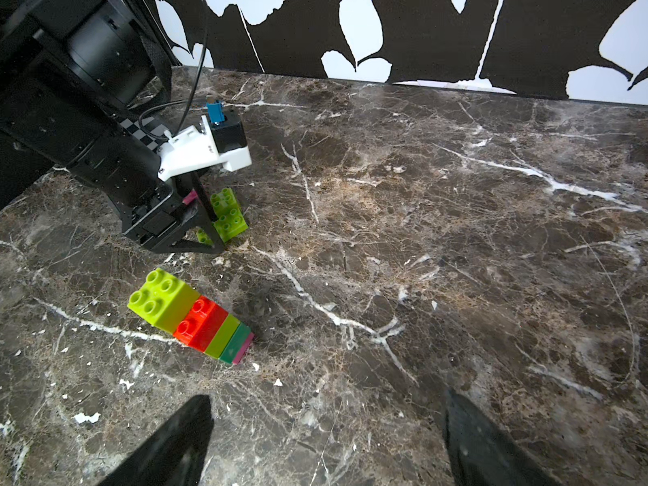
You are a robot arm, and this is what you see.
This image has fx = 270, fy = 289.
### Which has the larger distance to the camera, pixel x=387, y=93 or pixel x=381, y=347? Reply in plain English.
It's pixel x=387, y=93.

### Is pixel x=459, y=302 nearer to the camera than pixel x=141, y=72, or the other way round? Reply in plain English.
The closer one is pixel x=141, y=72.

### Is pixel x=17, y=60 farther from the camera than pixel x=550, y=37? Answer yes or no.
no

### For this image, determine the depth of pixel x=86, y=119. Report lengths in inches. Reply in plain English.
It's 8.5 inches away.

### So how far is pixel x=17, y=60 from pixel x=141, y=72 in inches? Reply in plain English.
2.7 inches or so.

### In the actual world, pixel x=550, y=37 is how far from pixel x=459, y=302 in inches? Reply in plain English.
Approximately 14.1 inches.

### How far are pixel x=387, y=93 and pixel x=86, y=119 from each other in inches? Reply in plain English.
I get 15.8 inches.

